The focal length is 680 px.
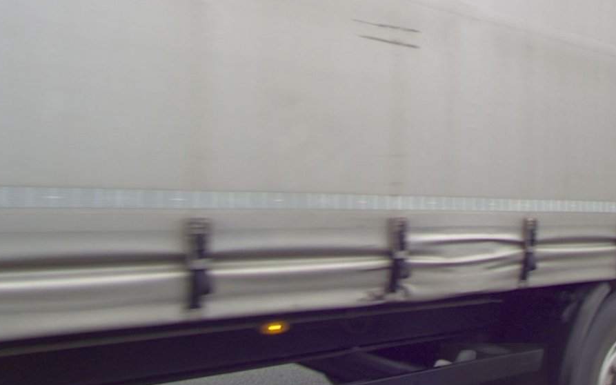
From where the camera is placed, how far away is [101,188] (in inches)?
73.5

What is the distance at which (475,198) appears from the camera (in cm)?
252

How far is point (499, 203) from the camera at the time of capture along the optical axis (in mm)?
2591

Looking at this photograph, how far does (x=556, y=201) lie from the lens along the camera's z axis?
9.23 ft

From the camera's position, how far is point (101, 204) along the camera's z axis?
1.93 metres

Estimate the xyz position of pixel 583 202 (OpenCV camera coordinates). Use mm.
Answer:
(1227, 43, 2907)

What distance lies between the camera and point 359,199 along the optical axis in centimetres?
228

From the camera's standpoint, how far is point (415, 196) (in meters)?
2.38

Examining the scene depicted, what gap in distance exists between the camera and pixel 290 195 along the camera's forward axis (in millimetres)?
2176

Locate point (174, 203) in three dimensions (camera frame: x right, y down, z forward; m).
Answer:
(-0.36, 0.03, 2.01)

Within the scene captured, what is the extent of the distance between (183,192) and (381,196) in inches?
26.3

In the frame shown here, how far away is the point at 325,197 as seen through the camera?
2212 mm

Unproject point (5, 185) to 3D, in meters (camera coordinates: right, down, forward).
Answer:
(-0.70, -0.01, 1.76)
